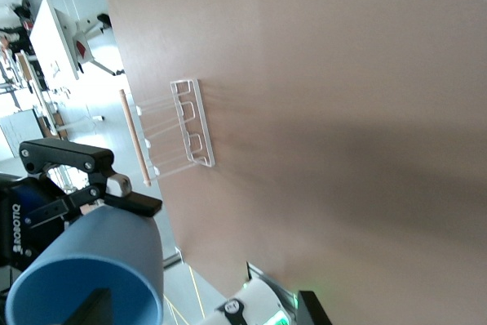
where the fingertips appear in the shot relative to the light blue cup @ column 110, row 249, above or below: below
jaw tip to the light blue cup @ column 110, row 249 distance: 6.8 centimetres
